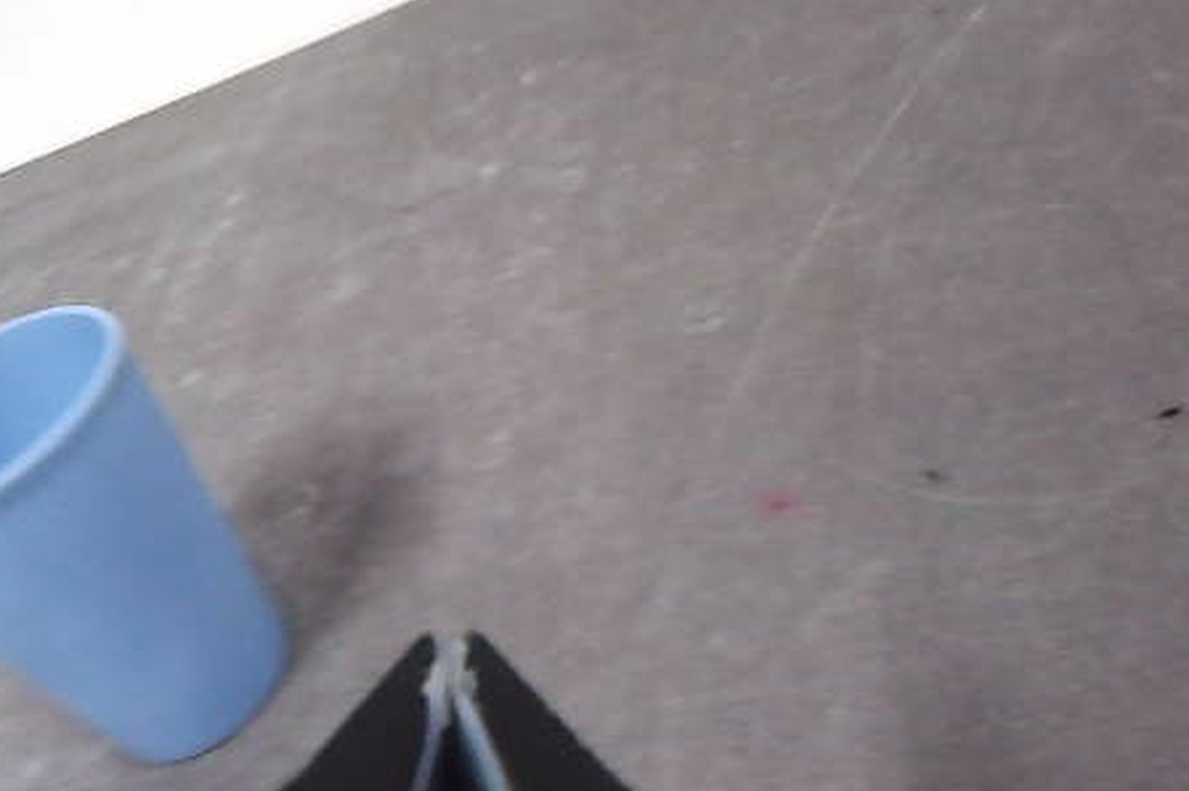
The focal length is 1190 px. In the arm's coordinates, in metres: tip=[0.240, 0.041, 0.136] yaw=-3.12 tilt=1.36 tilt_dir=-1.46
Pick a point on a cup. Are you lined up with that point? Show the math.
Cup: pixel (59, 524)
Going straight down, the gripper lands: below the picture
Offset right in the picture ≈ -0.108 m
Offset up in the picture ≈ 0.113 m
Picture right, in the arm's axes = (cos(yaw), sin(yaw)) = (cos(-3.12), sin(-3.12)) = (-1.000, -0.022)
Picture up, in the arm's axes = (-sin(yaw), cos(yaw)) = (0.022, -1.000)
Move = offset right * picture right + offset up * picture up = -0.108 * (-1.000, -0.022) + 0.113 * (0.022, -1.000) = (0.110, -0.111) m
New position = tip + move = (0.240, 0.041) + (0.110, -0.111) = (0.350, -0.070) m
Distance to move = sqrt(0.110^2 + (-0.111)^2) = 0.156 m
Lined up (within 0.02 m)? 0.156 >= 0.02, so no
